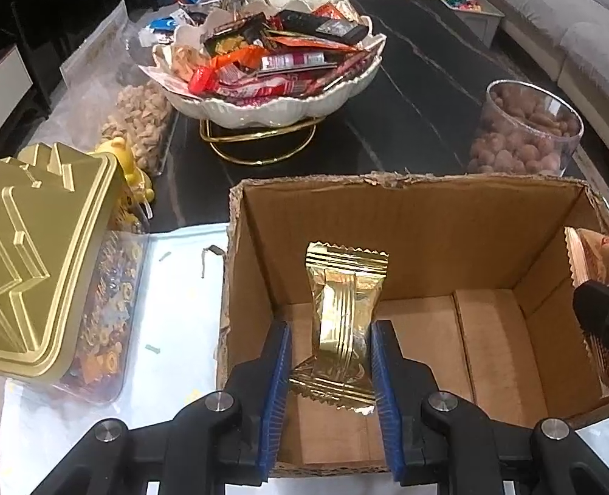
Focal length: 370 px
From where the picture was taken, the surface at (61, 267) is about 23.2 centimetres away.
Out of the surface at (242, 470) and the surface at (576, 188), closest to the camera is the surface at (242, 470).
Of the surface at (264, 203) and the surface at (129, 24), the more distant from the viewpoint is the surface at (129, 24).
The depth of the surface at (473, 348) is 28.0 centimetres.
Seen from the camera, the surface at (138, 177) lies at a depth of 39.1 centimetres.
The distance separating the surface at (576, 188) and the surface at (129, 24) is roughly 57.1 centimetres.
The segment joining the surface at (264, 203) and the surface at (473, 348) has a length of 20.8 centimetres.
